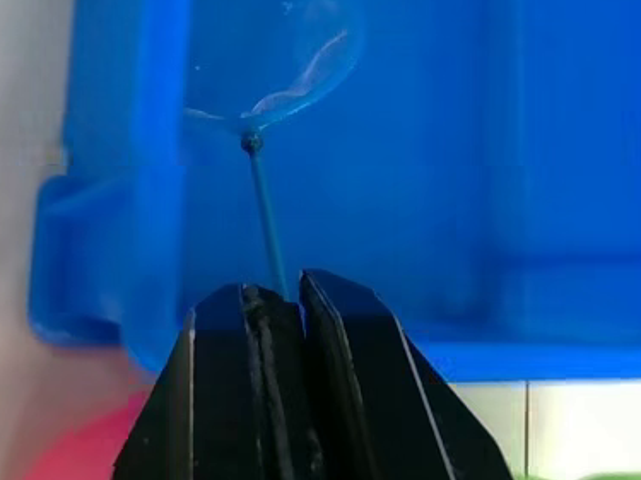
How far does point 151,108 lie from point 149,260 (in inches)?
1.14

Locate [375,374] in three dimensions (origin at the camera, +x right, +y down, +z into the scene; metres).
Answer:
(0.005, 0.013, 0.067)

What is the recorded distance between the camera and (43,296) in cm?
19.0

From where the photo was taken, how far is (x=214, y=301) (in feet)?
0.255

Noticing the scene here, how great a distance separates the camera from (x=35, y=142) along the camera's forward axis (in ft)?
0.652

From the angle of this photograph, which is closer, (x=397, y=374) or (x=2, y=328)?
(x=397, y=374)

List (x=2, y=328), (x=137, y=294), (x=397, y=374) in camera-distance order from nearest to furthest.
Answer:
(x=397, y=374) < (x=137, y=294) < (x=2, y=328)

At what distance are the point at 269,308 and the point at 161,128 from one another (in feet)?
0.195

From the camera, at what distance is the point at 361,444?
2.42 inches

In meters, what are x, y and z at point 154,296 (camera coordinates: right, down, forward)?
(-0.030, 0.010, 0.120)

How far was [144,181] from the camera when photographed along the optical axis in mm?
121

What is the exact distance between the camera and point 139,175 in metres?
0.121

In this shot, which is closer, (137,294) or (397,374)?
(397,374)

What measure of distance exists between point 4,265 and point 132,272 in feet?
0.305

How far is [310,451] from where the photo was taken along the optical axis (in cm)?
6.3

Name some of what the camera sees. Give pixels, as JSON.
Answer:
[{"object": "small net", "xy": [269, 46]}]

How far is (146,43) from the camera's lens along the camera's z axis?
12.6 cm
